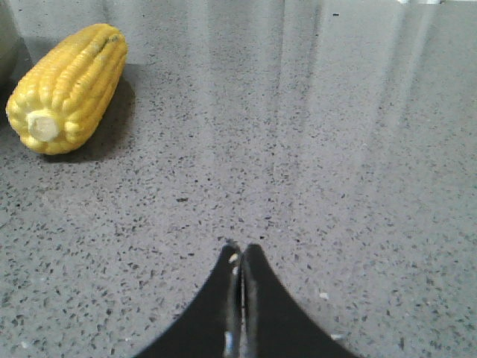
In a straight line, how far is the corn from the fingertips?
A: 14.7 centimetres
B: 9.4 centimetres
A
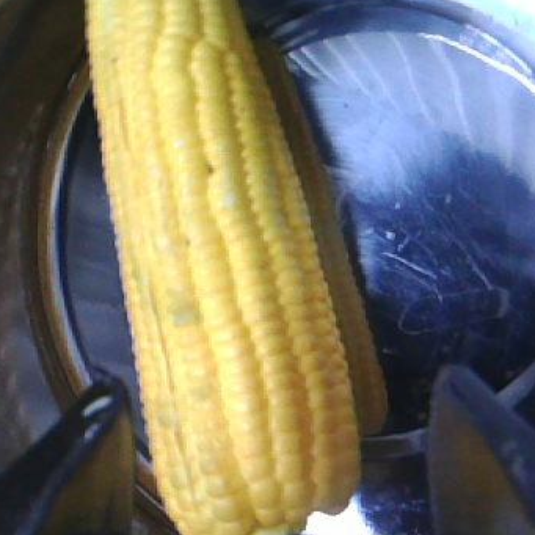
In a straight line, how far is the corn at <242, 364> from the fingertips?
A: 2.4 centimetres
B: 1.2 centimetres
C: 0.6 centimetres
D: 5.0 centimetres
D
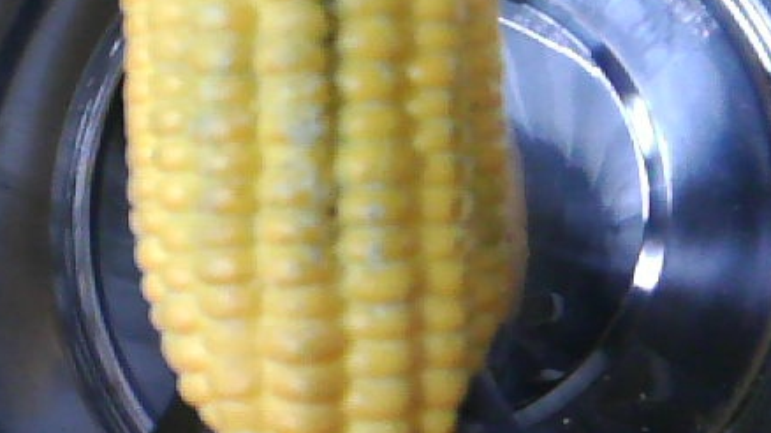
In a straight line, how far is the corn from the fingertips?
A: 4.8 centimetres
B: 9.6 centimetres
C: 2.4 centimetres
A
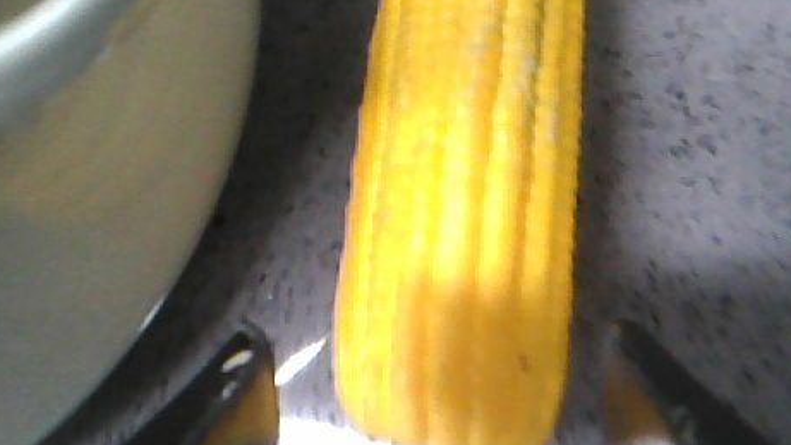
In a straight line, how far is the corn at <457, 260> from the fingertips?
A: 2.6 centimetres
B: 4.3 centimetres
C: 7.2 centimetres
D: 12.2 centimetres
B
